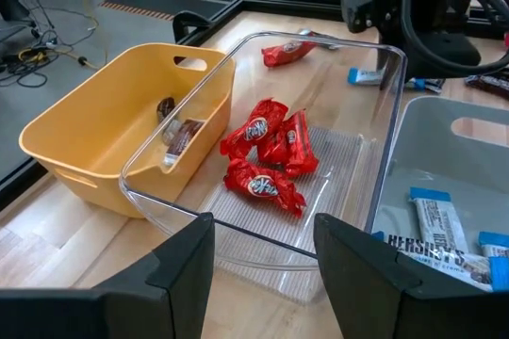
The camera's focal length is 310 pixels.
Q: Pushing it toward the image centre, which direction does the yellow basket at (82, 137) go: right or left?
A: right
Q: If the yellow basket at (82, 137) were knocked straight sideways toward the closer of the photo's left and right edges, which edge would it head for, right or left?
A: left
